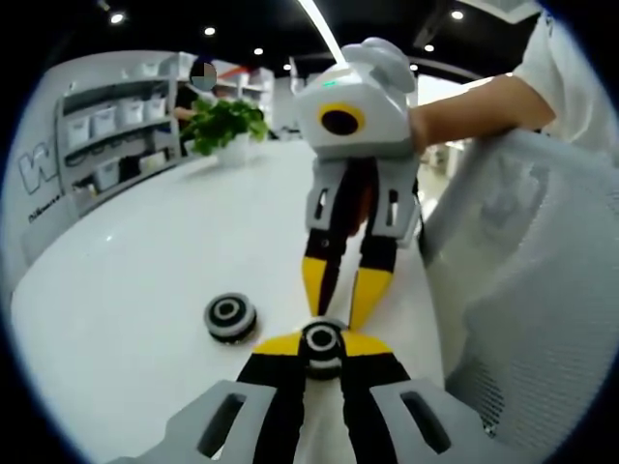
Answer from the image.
Is the spot at column 238, row 86 in excess of 4 meters from the lens?
=> No
The spot at column 336, row 112 to the spot at column 430, row 97, how far?
=> 5.131 meters
So how far away from us is the spot at column 235, row 324 in this picture?
=> 0.129 meters
What distance is there between the spot at column 233, row 97 and the spot at column 215, row 149?
=> 3.089 meters
camera distance: the spot at column 336, row 112 less than the spot at column 430, row 97?
=> Yes
Quick one: depth of the spot at column 242, row 255?
=> 0.232 meters
How far does the camera sit from the spot at column 233, row 97?
=> 2.727 meters
